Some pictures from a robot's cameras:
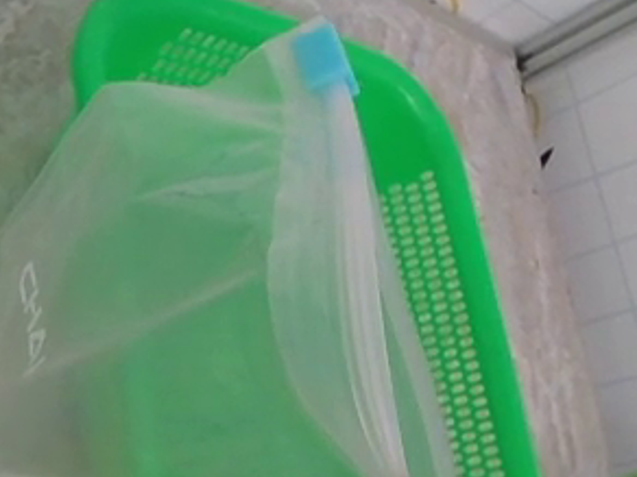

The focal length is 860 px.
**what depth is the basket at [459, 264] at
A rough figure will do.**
0.52m

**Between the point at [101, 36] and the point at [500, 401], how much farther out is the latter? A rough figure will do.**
0.12m

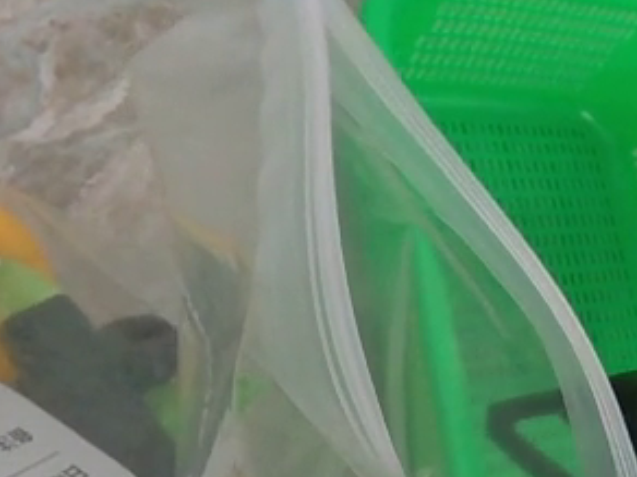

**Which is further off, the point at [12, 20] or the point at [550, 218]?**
the point at [550, 218]

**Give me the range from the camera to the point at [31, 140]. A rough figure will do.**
0.38m

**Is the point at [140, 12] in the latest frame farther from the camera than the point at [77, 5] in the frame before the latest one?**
nope

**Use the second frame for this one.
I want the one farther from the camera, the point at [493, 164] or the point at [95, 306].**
the point at [493, 164]

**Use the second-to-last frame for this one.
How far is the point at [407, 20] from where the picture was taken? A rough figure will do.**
0.75m

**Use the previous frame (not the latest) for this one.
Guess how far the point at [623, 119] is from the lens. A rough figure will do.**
0.86m

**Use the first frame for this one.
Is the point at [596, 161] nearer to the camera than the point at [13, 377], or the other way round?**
the point at [13, 377]

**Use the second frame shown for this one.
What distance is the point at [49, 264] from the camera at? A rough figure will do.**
0.37m

